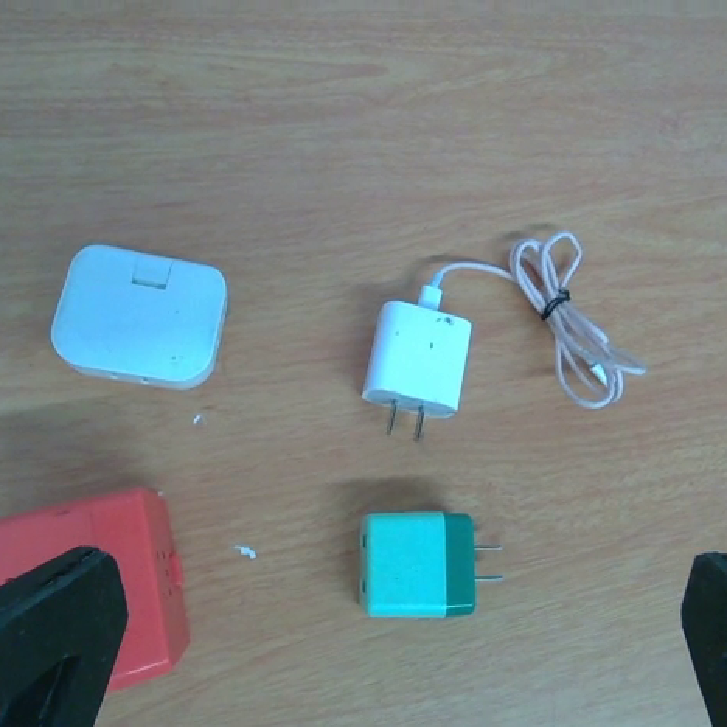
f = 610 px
Question: Which horizontal direction in the image must a gripper holding the plug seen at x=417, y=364 go to deliver it to the white adapter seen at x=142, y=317, right or left?
Answer: Left

Question: Of left or right, which half of the picture lacks the white adapter?
Answer: Right

